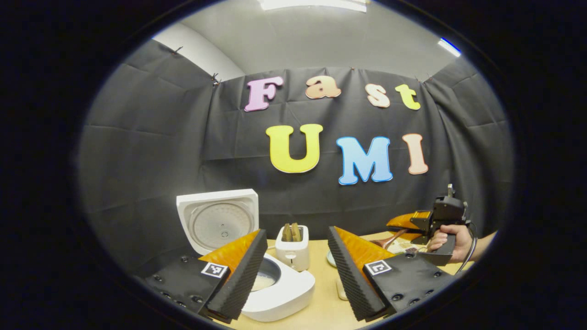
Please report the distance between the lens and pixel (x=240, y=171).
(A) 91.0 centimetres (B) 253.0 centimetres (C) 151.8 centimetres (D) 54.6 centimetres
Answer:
A
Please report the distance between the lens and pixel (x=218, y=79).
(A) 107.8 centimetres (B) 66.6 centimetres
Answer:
A
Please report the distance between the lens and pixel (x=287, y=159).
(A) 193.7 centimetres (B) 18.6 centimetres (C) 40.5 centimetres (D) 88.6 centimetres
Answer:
D
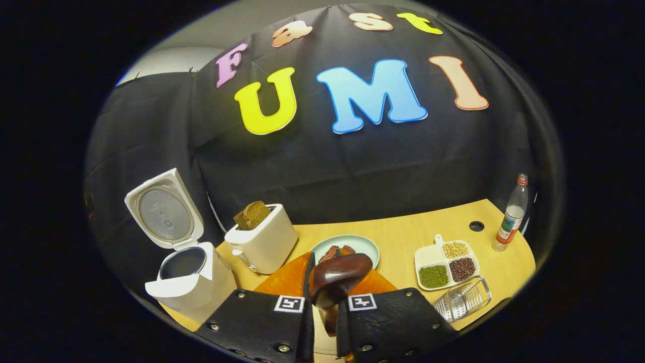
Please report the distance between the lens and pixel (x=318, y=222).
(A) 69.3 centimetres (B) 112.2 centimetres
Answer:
A
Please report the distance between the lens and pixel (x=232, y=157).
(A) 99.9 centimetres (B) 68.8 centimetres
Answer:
B
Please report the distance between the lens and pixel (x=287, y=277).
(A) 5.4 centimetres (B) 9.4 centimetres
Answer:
B
